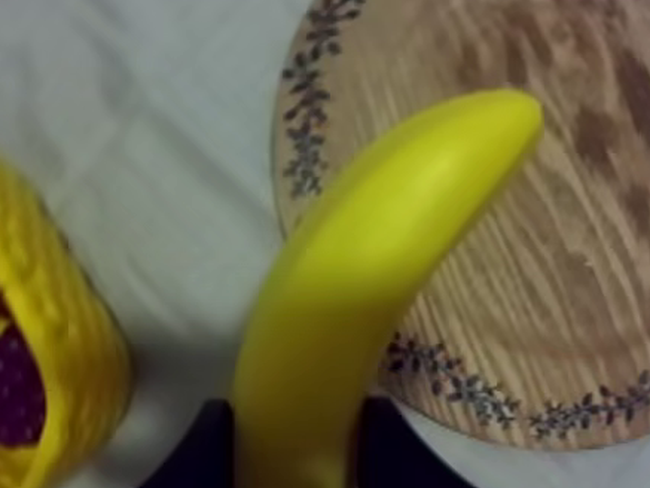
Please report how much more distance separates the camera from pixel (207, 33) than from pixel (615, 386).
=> 50 mm
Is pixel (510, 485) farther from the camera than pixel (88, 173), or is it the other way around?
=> pixel (88, 173)
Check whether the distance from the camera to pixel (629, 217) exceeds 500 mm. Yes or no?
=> no
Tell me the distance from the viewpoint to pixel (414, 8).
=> 318 mm
